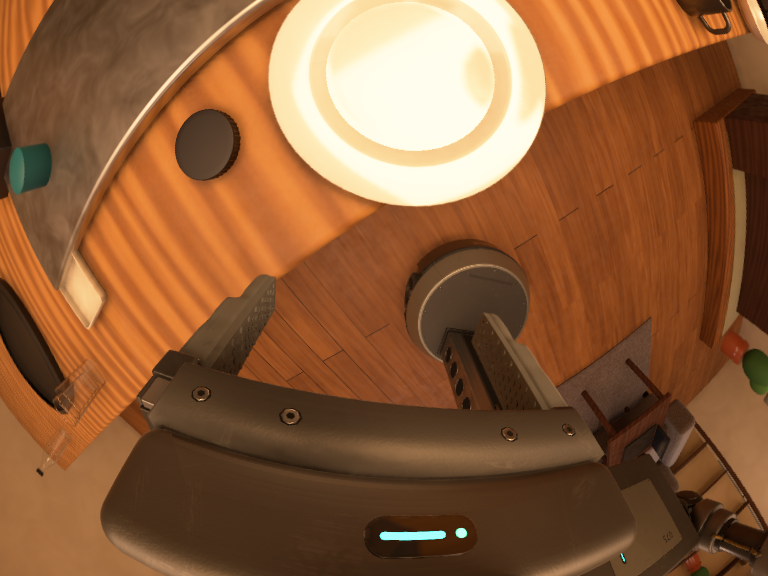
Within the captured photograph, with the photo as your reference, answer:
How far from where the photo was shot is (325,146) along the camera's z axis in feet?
0.760

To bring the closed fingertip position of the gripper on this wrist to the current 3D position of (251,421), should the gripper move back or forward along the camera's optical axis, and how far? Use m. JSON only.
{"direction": "back", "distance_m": 0.102}

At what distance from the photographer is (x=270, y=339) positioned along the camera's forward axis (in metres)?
1.434

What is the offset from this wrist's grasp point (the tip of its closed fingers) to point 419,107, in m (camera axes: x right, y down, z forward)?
(0.034, -0.176, 0.077)

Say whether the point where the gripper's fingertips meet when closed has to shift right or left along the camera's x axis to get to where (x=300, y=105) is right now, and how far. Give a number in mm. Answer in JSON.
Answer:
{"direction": "left", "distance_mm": 71}

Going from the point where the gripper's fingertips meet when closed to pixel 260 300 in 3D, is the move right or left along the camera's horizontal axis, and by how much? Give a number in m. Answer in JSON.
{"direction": "left", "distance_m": 0.052}

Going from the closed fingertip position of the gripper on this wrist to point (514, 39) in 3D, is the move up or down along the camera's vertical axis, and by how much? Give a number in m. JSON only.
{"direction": "up", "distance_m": 0.248}

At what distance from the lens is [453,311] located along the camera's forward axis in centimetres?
110.2

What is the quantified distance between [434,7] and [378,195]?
202 millimetres

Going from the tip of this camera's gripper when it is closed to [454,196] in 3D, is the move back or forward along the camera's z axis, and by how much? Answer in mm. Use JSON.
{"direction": "forward", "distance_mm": 101}

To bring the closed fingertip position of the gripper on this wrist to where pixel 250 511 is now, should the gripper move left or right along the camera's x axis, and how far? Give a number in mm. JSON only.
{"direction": "left", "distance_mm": 19}

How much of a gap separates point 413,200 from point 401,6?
198 millimetres

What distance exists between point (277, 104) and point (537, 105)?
241 millimetres

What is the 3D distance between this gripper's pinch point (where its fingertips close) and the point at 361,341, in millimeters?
1329

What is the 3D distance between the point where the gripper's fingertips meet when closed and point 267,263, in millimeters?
188

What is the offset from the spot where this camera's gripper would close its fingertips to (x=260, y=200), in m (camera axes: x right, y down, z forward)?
(-0.120, -0.099, 0.111)

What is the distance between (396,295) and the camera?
1.349 m

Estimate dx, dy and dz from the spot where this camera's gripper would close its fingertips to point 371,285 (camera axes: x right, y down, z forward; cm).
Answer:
(-5.5, -2.4, 117.2)

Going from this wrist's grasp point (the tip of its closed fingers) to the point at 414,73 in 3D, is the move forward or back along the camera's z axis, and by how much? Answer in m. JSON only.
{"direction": "forward", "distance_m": 0.062}

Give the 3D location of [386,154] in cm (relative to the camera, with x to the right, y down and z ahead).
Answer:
(0.2, -11.9, 24.2)
